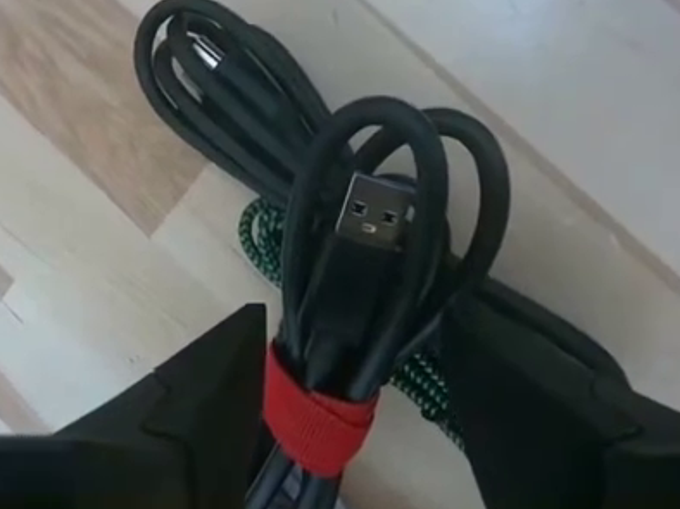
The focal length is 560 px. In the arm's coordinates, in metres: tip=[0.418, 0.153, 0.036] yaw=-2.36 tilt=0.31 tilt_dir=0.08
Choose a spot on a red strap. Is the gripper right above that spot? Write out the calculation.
Red strap: pixel (318, 423)
Where the gripper would land: (356, 324)
Error right in the image ≈ -0.007 m
Error up in the image ≈ -0.021 m
Image right, in the arm's axes = (cos(yaw), sin(yaw)) = (cos(-2.36), sin(-2.36)) = (-0.710, -0.704)
Image up, in the arm's axes = (-sin(yaw), cos(yaw)) = (0.704, -0.710)
Move = error right · image right + error up · image up = -0.007 · (-0.710, -0.704) + (-0.021) · (0.704, -0.710) = (-0.010, 0.020) m
Goal = tip + move = (0.418, 0.153) + (-0.010, 0.020) = (0.408, 0.173) m
Length of the move = √((-0.010)² + 0.020²) = 0.022 m
Lined up (within 0.02 m)? 0.022 ≥ 0.02, so no
